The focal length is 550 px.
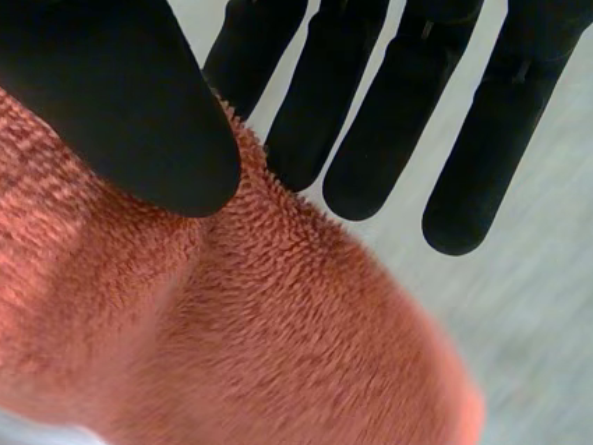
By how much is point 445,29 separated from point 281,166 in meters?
0.05

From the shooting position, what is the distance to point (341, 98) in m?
0.13

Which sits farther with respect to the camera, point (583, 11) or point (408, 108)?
point (408, 108)

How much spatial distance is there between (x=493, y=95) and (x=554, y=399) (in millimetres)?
534

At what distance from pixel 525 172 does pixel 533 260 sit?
89mm

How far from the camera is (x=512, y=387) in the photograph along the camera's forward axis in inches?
22.45

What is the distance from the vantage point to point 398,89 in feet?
0.43

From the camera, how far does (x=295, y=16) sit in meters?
0.13

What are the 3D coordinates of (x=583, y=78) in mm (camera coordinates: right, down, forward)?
(275, -138, 533)

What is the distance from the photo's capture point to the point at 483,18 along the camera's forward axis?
56.3 cm

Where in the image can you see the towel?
(193, 324)

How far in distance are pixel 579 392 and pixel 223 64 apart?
558 millimetres

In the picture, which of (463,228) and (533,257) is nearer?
(463,228)

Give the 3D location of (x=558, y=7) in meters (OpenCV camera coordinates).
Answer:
(0.050, -0.041, 0.106)

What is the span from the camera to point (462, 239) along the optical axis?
0.398 ft

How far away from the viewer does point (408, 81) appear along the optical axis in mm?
129

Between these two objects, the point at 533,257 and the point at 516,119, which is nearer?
the point at 516,119

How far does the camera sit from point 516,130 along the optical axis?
4.66 inches
